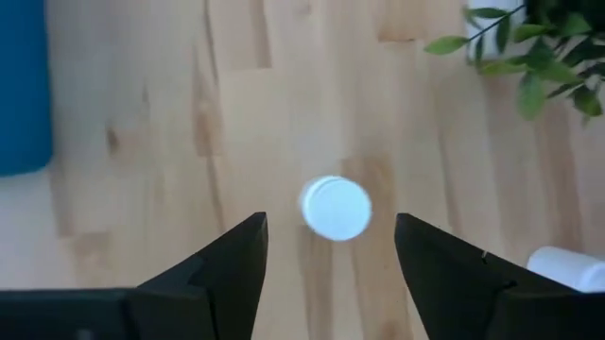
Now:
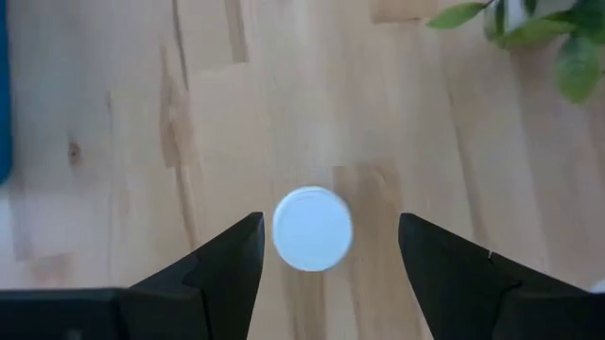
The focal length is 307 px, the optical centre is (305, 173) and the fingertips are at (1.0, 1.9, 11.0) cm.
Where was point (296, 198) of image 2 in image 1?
[326, 185]
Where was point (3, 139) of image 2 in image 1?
[43, 123]
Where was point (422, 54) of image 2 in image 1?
[414, 70]
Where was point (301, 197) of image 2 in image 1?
[331, 184]
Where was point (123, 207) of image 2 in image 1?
[158, 190]
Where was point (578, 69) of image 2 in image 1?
[530, 96]
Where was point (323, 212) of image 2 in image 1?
[346, 197]
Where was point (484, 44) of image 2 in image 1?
[464, 67]
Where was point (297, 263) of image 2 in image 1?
[327, 232]
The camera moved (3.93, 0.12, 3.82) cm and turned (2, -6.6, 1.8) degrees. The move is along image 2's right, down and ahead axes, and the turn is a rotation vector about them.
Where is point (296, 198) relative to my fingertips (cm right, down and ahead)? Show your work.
Match in image 1: (326, 185)
Lens distortion: small
Without the rotation = (326, 185) rotated by (-2, 6.6, -1.8) degrees = (363, 195)
Disparity in x = 363 − 296 = 67 px
Pixels from centre = 363 − 305 = 58 px
Depth = (focal length × move right − pixels from centre × move ahead) / disparity = (307 × 3.93 − 58 × 3.82) / 67 = (1206.51 − 221.56) / 67 = 984.95 / 67 = 14.7 cm
Right of the camera = (x − centre x) × depth / focal length = (296 − 305) × 14.7 / 307 = -0.4 cm
Down from the camera = (y − centre y) × depth / focal length = (198 − 173) × 14.7 / 307 = 1.2 cm
From the fingertips = (right, down, depth) − fingertips = (-0.4, 1.2, 14.7) − (1.0, 1.9, 11.0) = (-1.4, -0.7, 3.7) cm
Between the fingers? no
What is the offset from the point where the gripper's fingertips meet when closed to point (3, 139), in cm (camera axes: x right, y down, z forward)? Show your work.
Match in image 1: (43, 123)
Lens distortion: small
Without the rotation = (43, 123) rotated by (-2, 6.6, -1.8) degrees = (99, 145)
Disparity in x = 99 − 3 = 96 px
Pixels from centre = 99 − 305 = -206 px
Depth = (focal length × move right − pixels from centre × move ahead) / disparity = (307 × 3.93 − (-206) × 3.82) / 96 = (1206.51 − (-786.92)) / 96 = 1993.43 / 96 = 20.8 cm
Right of the camera ≈ -20.7 cm
Down from the camera ≈ -2.3 cm
From the fingertips = (right, down, depth) − fingertips = (-20.7, -2.3, 20.8) − (1.0, 1.9, 11.0) = (-21.7, -4.2, 9.8) cm
Between the fingers? no
